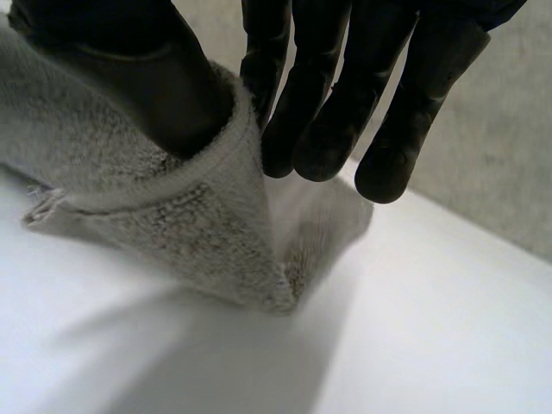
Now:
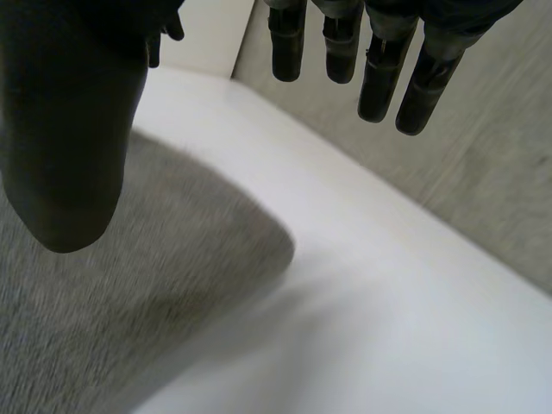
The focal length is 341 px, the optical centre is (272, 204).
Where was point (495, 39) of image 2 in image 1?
out of view
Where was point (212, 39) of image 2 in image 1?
out of view
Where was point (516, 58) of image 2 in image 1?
out of view
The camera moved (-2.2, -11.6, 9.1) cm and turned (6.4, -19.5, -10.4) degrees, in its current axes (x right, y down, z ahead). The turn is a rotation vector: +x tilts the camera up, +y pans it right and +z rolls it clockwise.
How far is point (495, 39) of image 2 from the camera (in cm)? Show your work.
Match in image 1: out of view, so can't triangulate
Depth ≈ 47.9 cm
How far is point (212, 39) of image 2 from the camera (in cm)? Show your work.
Match in image 1: out of view, so can't triangulate
Depth ≈ 76.5 cm
